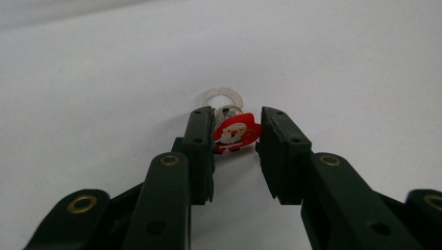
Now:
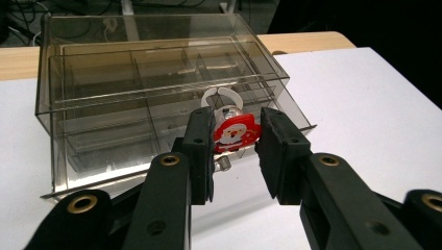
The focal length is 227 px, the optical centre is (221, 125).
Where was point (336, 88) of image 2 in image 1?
out of view
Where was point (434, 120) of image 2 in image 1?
out of view
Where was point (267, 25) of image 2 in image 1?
out of view
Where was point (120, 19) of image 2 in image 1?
out of view
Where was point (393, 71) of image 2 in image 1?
out of view
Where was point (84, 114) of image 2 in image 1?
out of view
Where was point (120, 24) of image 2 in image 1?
out of view
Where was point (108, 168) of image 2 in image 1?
out of view
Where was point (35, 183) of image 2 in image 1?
out of view
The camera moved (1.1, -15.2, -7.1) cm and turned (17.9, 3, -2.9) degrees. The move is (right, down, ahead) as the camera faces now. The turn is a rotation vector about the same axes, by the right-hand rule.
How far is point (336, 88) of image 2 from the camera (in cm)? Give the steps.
Match in image 1: out of view, so can't triangulate
Depth by eye ≈ 42.7 cm
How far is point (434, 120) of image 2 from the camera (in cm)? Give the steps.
Match in image 1: out of view, so can't triangulate
Depth by eye ≈ 43.2 cm
